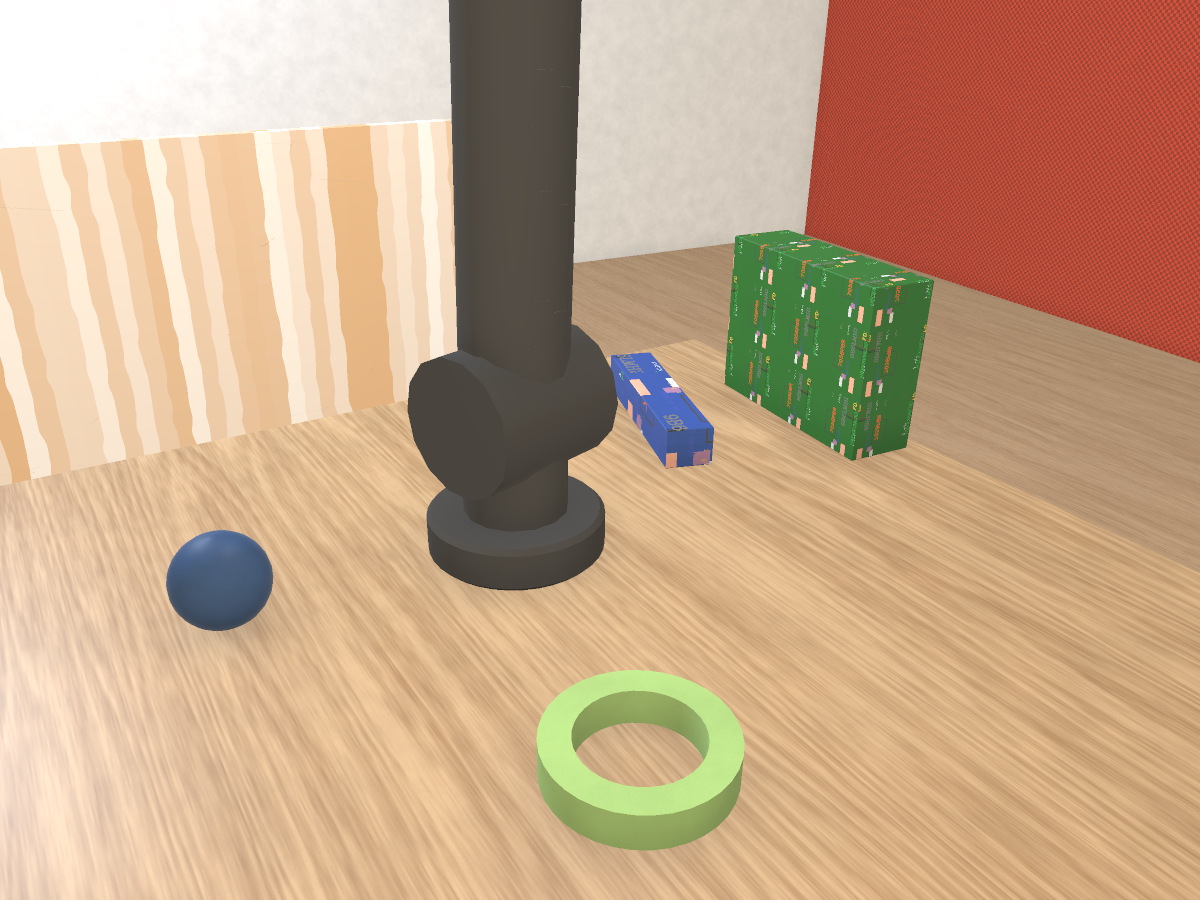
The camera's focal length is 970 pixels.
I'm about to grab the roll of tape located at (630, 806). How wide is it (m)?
Somewhere near 0.109 meters.

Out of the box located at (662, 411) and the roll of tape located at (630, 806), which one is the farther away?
That would be the box.

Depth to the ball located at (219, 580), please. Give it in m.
Maybe 0.620 meters.

